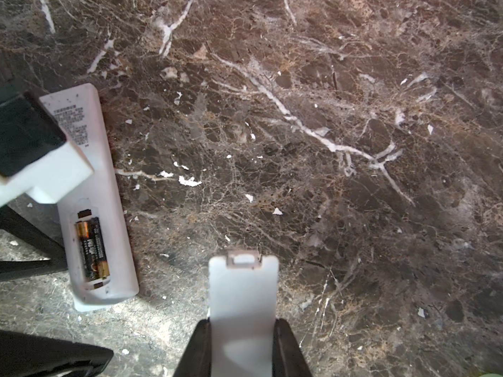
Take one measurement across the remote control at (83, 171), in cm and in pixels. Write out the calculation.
Real span ≈ 18.0 cm
Edges: (68, 89), (108, 305)
Span in pixels = √((108 − 68)² + (305 − 89)²) = 220 px
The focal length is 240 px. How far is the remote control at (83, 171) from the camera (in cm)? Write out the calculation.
Depth = focal length × real span / span in pixels = 240 × 18.0 / 220 = 19.6 cm
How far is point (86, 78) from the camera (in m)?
0.23
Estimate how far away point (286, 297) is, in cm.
21.1
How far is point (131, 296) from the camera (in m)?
0.20
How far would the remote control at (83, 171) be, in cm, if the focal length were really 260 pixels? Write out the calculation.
Depth = focal length × real span / span in pixels = 260 × 18.0 / 220 = 21.3 cm
